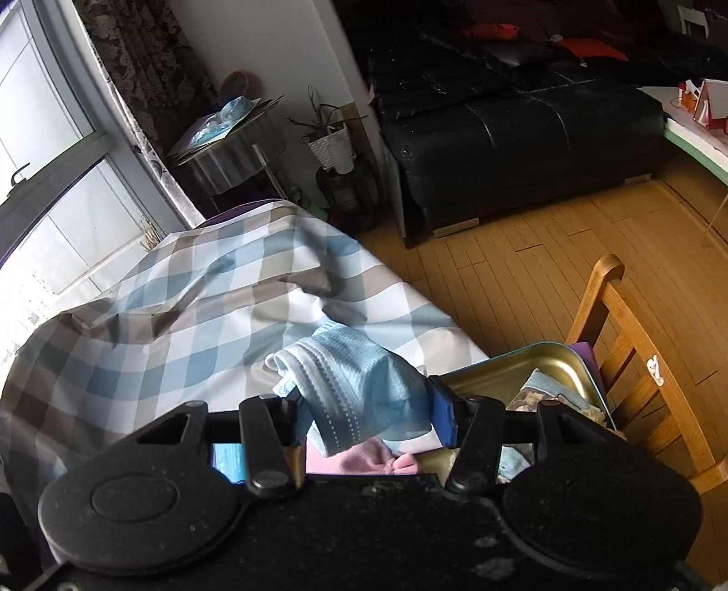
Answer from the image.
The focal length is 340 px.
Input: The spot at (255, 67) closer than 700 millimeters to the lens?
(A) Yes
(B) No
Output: B
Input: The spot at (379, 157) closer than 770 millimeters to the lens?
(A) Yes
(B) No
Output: B
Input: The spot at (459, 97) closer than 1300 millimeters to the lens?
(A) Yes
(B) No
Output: A
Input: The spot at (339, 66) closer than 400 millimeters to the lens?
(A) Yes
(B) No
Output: B
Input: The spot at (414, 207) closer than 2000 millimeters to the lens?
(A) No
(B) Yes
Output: B
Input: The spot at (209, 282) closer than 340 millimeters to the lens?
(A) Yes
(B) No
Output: B
